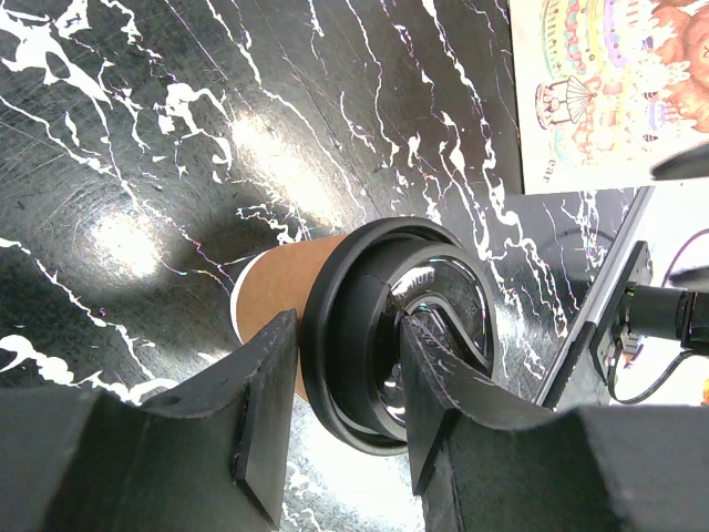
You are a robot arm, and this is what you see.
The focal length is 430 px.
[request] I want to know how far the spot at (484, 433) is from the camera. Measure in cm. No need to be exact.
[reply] 5 centimetres.
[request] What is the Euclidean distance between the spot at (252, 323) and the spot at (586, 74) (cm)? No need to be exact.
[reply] 31 centimetres.
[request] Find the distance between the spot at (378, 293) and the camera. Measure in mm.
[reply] 134 millimetres.
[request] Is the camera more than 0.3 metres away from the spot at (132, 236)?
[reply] No.
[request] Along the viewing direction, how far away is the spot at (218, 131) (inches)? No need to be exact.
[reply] 8 inches.
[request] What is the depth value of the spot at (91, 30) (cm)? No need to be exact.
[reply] 17 centimetres.
